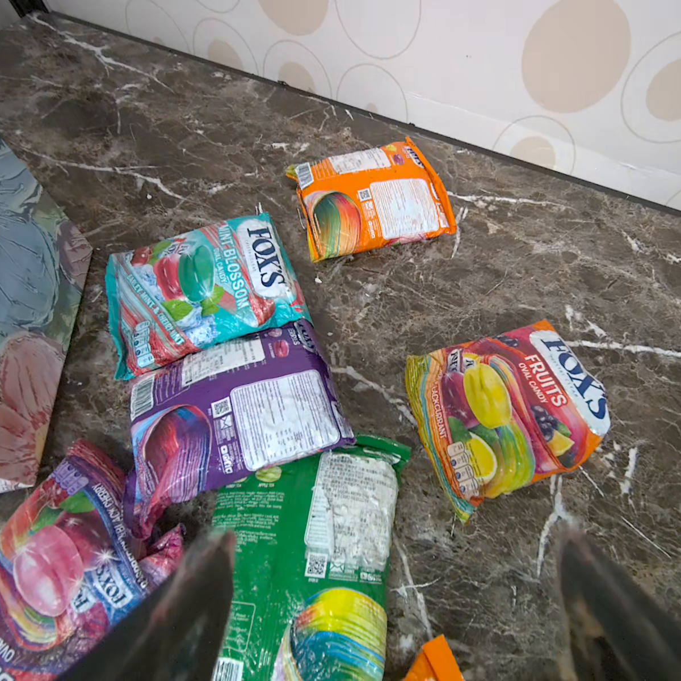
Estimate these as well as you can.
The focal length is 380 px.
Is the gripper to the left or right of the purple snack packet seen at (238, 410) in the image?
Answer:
right
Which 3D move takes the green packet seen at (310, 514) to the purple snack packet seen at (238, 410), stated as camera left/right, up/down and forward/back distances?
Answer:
left by 5.1 cm / up by 5.9 cm / forward by 1.3 cm
